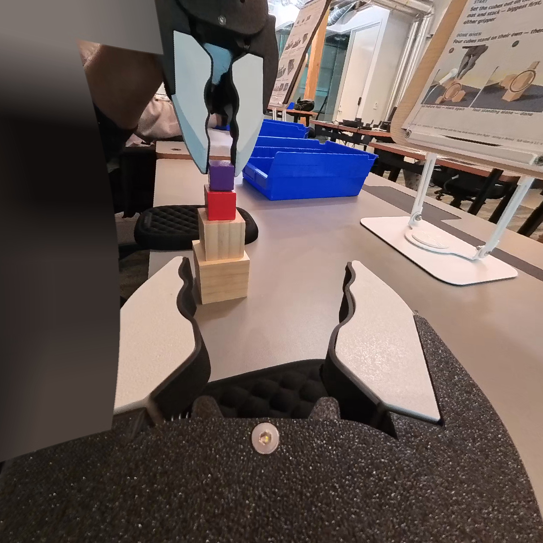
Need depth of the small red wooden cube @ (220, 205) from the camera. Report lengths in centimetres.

20.8 centimetres

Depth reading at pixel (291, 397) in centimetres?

16.1 centimetres

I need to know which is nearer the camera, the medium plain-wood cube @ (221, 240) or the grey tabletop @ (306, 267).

the medium plain-wood cube

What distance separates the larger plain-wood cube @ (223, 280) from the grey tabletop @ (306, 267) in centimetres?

13.4 centimetres

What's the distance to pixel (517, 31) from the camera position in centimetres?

30.4 centimetres

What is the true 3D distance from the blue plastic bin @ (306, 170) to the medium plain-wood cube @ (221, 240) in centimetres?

37.9 centimetres

